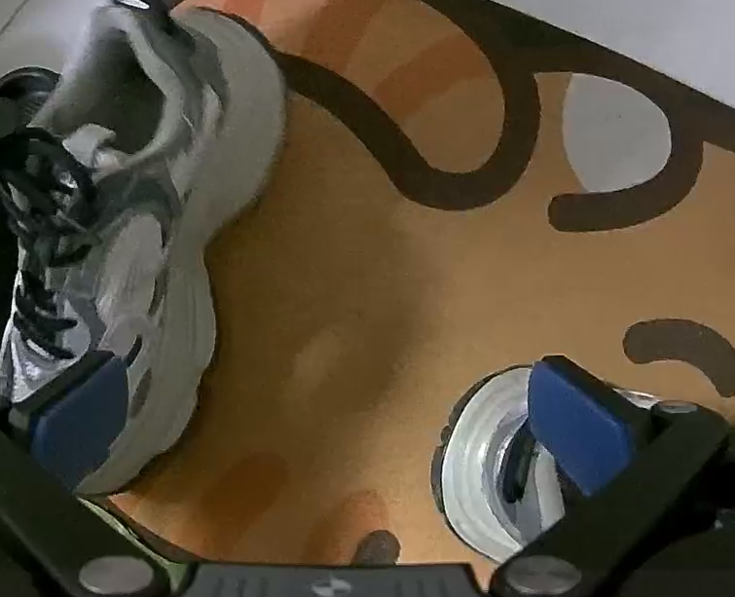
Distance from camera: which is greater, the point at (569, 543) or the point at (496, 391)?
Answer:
The point at (496, 391).
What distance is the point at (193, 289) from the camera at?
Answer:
Approximately 14.0 in.
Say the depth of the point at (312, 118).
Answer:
Approximately 17.2 in.
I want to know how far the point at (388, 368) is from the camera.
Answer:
Approximately 15.7 in.
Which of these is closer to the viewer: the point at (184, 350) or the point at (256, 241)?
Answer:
The point at (184, 350).
